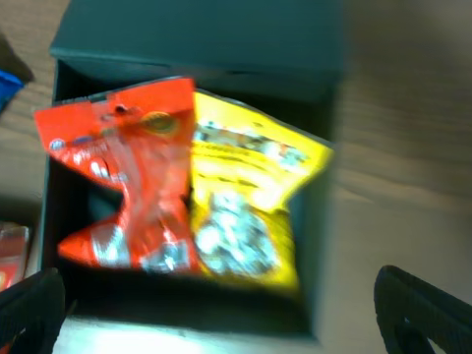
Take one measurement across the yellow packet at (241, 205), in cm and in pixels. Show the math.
Actual span ≈ 13.8 cm
Edges: (223, 278), (265, 115)
Span in the image = √((265 - 223)² + (278 - 115)²) = 168 px
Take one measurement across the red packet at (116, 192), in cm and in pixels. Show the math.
Actual span ≈ 12.5 cm
Edges: (114, 91), (119, 266)
Span in the image = √((119 - 114)² + (266 - 91)²) = 175 px
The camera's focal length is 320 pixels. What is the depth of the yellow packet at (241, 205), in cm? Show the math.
Distance = focal length · actual span / span in the image = 320 · 13.8 / 168 = 26.3 cm
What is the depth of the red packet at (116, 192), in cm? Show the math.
Distance = focal length · actual span / span in the image = 320 · 12.5 / 175 = 22.9 cm
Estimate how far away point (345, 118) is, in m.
0.296
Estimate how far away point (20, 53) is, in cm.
29.7
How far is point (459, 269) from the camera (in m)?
0.296
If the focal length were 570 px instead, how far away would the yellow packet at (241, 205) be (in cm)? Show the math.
Distance = focal length · actual span / span in the image = 570 · 13.8 / 168 = 46.8 cm
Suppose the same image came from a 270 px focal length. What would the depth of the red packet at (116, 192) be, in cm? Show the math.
Distance = focal length · actual span / span in the image = 270 · 12.5 / 175 = 19.3 cm
